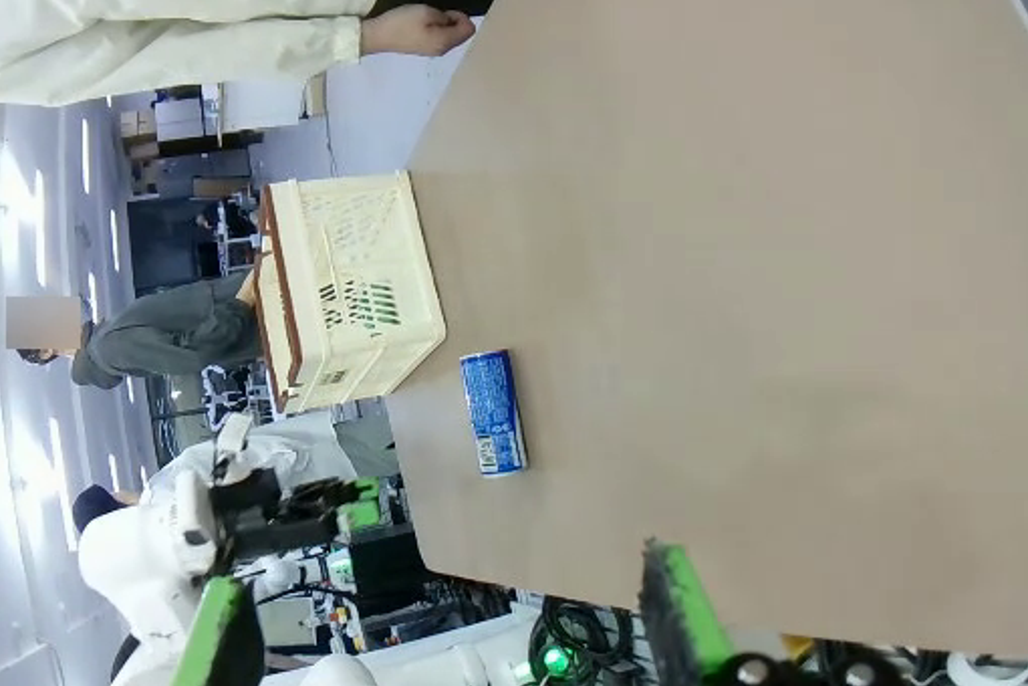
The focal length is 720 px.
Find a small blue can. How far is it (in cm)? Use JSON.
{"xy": [488, 372], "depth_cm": 77.1}
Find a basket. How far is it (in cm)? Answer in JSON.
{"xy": [349, 311], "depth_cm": 91.6}
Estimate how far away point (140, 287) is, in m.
5.237
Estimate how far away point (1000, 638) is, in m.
0.270
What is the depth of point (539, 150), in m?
0.644
